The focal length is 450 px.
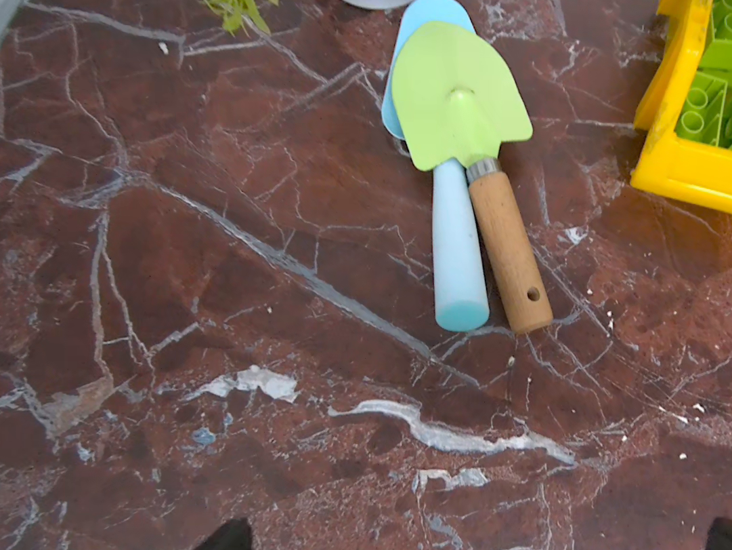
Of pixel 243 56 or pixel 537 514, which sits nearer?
pixel 537 514

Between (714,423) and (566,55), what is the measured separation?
228 mm

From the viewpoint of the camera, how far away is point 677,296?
223 mm

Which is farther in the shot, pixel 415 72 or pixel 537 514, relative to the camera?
pixel 415 72

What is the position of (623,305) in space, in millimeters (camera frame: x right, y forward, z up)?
(143, 228, -16)

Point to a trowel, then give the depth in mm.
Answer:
(460,88), 258 mm

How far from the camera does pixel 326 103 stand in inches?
11.84

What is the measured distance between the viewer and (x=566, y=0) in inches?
11.65

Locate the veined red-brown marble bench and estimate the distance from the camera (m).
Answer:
[322,447], 0.238 m

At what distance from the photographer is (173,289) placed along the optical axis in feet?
0.920

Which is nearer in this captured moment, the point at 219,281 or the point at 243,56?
the point at 219,281

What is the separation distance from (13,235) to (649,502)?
0.366m

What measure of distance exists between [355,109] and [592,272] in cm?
17.2

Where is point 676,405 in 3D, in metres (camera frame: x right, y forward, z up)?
(0.162, 0.207, -0.064)

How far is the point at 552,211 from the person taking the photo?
0.827 feet

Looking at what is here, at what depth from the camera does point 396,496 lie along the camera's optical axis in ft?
0.735

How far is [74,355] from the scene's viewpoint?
0.915 ft

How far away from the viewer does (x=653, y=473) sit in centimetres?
20.0

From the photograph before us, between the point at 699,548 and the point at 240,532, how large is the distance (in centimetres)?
21.6
